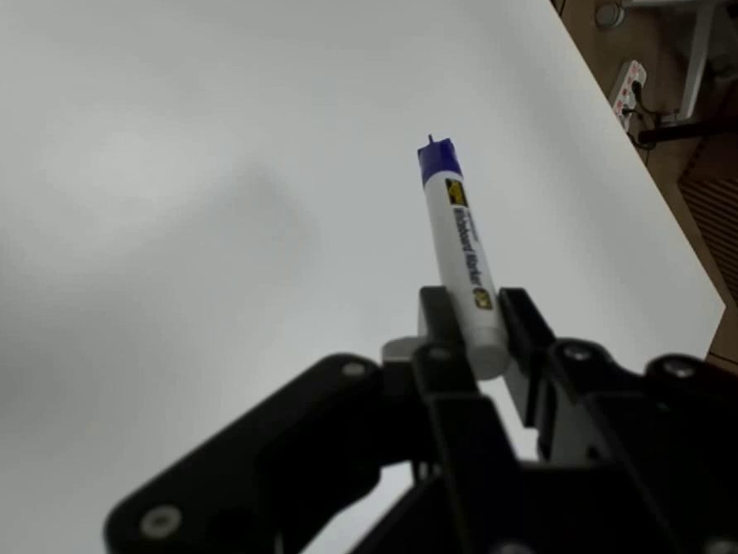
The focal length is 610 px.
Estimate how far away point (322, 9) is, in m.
0.344
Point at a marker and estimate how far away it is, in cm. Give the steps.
Location: (461, 247)
Endpoints: (437, 266), (484, 252)
Size in pixels = √((484 − 437)² + (266 − 252)²) = 49 px
True size ≈ 1.4 cm
Distance from the camera = focal length × true size / size in pixels = 610 × 1.4 / 49 = 17.4 cm
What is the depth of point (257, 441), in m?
0.099
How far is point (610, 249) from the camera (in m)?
0.511
